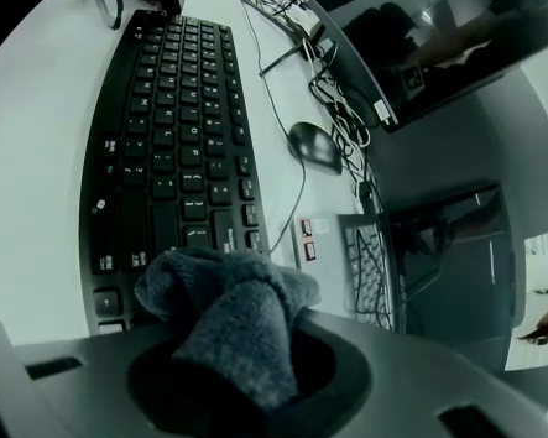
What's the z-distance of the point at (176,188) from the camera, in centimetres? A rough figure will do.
around 11 centimetres
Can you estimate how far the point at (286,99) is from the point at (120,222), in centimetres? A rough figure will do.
around 27 centimetres
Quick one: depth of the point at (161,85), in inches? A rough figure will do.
around 4 inches
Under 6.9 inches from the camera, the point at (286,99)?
no
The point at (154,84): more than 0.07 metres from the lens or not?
yes
